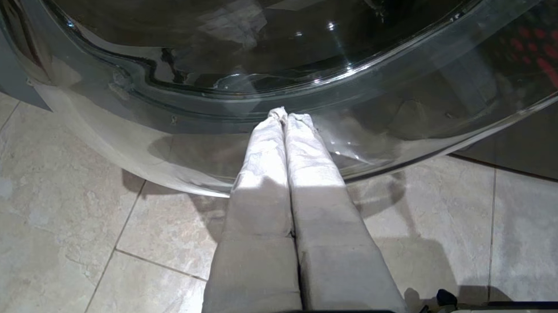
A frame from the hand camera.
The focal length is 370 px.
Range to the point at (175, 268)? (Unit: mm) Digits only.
688
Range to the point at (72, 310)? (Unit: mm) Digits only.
648
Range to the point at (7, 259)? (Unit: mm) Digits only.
676
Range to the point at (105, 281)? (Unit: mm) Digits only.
671
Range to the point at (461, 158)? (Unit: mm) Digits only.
816
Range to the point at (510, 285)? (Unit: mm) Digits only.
720
